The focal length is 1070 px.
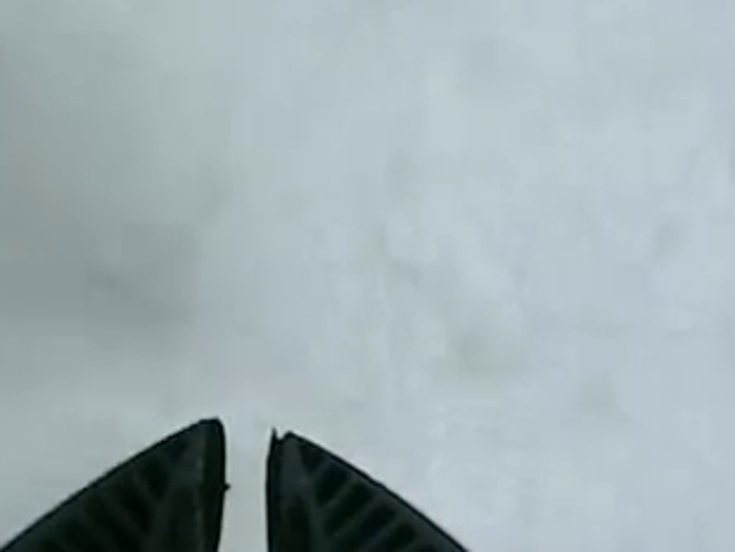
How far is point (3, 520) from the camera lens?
0.17 meters

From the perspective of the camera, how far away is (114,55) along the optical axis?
5.89 inches

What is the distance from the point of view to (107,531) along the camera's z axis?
0.11 meters

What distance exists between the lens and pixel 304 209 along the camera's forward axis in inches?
6.23

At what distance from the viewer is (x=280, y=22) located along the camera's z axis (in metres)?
0.15

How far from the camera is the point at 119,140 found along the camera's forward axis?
15.3 centimetres

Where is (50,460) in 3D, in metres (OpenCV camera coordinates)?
(-0.050, 0.029, 0.165)

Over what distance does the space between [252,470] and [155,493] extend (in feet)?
0.18

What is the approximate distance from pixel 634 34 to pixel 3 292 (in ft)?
0.32

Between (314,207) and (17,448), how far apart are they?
61 millimetres

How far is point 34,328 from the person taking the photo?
0.16m

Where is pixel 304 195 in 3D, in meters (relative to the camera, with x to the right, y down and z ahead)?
(-0.009, -0.012, 0.157)

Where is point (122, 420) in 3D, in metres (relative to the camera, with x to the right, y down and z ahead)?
(-0.038, 0.023, 0.164)

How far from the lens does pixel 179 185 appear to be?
0.510ft

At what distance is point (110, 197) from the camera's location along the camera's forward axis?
0.15 m
